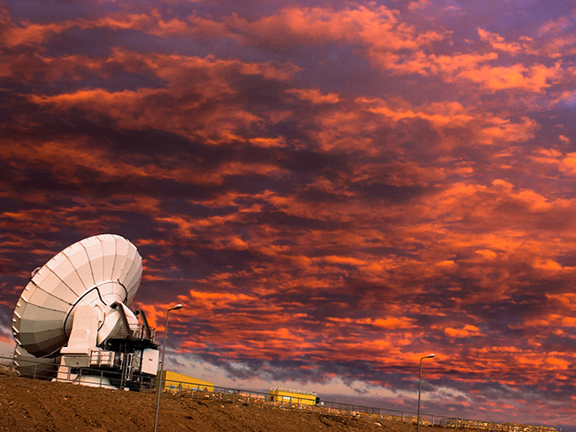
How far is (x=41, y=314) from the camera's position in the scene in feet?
160

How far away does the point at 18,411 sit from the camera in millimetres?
38256

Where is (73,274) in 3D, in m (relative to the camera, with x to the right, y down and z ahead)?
(-15.85, 4.36, 49.47)

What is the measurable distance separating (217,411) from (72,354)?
11.9 metres

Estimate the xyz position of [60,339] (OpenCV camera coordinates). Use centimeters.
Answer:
(-1739, 945, 5107)

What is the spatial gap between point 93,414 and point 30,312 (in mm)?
10795

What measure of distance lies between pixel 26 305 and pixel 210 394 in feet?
66.4

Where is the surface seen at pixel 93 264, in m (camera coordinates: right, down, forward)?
(-14.75, 3.71, 50.85)

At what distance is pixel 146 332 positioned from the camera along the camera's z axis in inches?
2163

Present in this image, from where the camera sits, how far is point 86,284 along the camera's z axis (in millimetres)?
50659

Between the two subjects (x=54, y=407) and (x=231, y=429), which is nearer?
(x=54, y=407)

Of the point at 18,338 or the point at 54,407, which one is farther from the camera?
the point at 18,338

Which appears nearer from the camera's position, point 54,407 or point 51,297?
point 54,407

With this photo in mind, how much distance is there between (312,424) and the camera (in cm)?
5679

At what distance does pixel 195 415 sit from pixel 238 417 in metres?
4.16

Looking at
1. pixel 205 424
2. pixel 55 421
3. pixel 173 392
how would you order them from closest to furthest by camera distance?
pixel 55 421 → pixel 205 424 → pixel 173 392

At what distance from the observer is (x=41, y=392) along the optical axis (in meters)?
42.4

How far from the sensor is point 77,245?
49.6m

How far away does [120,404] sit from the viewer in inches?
1794

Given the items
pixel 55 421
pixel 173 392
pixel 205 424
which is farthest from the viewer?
pixel 173 392

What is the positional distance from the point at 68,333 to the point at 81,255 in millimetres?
6213

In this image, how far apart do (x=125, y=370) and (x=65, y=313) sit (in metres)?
6.69

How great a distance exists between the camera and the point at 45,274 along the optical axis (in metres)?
48.3
